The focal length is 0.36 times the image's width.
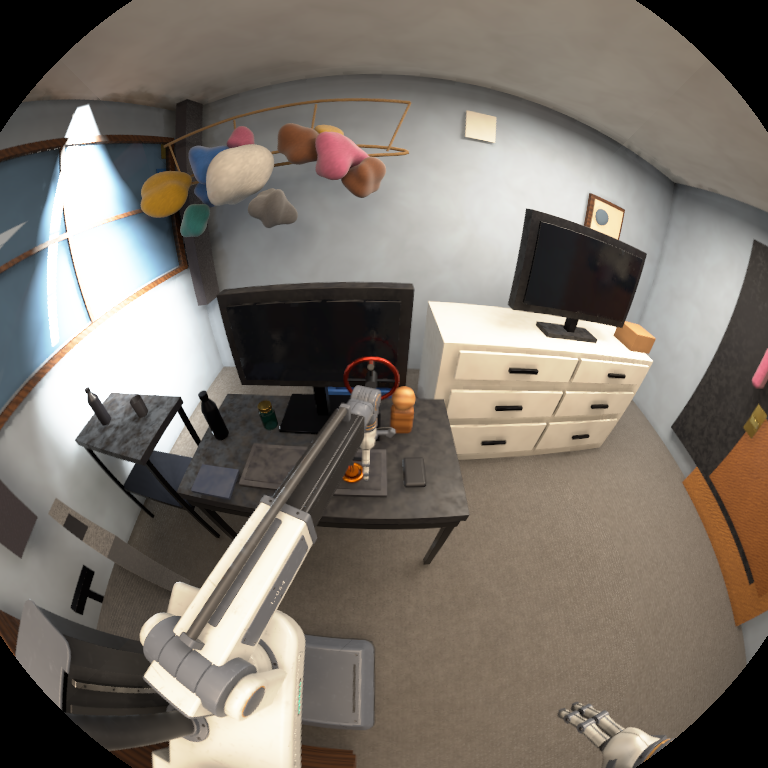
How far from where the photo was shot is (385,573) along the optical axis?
1266mm

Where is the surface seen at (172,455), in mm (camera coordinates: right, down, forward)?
(-1329, 449, 1344)

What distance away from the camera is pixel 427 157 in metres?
1.567

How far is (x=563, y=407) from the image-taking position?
1.557 m

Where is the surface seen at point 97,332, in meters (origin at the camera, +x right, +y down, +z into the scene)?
(-1.750, -0.315, 1.015)

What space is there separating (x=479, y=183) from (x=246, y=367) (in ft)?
6.849

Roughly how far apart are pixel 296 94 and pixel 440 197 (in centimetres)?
144.7

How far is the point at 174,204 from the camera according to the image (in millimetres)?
1101

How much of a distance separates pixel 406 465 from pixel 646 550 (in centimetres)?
209.1

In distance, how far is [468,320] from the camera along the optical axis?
1534mm

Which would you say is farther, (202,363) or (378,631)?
(202,363)

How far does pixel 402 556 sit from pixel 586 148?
3443mm

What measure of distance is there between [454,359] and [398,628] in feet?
4.710

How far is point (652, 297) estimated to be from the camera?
2.031 metres

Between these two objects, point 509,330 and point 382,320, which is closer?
point 382,320

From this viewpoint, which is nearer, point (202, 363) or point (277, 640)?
point (277, 640)

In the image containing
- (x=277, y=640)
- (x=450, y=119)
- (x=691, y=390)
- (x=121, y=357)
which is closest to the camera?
(x=277, y=640)

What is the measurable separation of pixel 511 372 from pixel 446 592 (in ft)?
4.066

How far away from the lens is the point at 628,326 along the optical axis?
1.434 m

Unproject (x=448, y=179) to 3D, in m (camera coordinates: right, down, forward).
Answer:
(0.493, -1.562, 1.672)

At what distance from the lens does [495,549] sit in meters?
1.355

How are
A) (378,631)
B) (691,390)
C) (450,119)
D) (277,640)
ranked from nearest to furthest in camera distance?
(277,640), (378,631), (450,119), (691,390)

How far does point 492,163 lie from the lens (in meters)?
1.554
